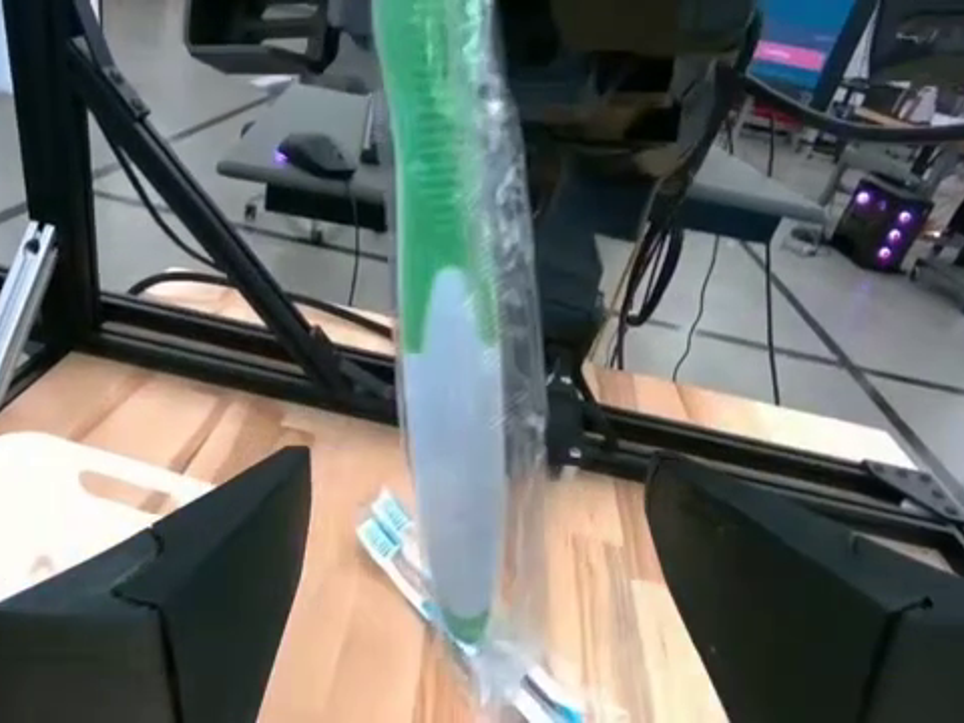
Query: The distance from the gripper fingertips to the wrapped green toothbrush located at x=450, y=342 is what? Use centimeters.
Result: 3.0
